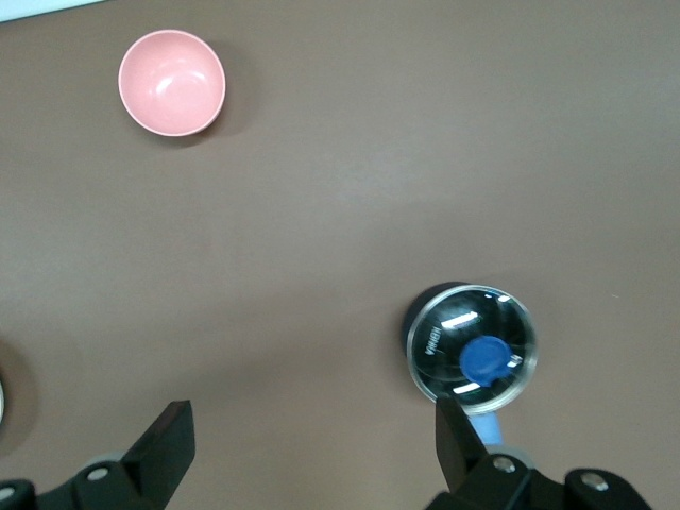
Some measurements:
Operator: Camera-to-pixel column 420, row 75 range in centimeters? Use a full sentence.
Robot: The camera sees pixel column 420, row 75 at a depth of 58.8 centimetres.
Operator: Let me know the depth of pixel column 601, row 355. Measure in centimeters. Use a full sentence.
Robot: Seen from the camera, pixel column 601, row 355 lies at a depth of 62.7 centimetres.
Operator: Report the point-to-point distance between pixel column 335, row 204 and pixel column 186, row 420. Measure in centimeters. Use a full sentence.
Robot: Pixel column 335, row 204 and pixel column 186, row 420 sit about 47.4 centimetres from each other.
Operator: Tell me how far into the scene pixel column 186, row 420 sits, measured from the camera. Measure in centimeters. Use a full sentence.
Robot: Pixel column 186, row 420 has a depth from the camera of 14.4 centimetres.
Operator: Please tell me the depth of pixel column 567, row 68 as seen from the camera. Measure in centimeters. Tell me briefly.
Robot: The camera depth at pixel column 567, row 68 is 59.4 centimetres.
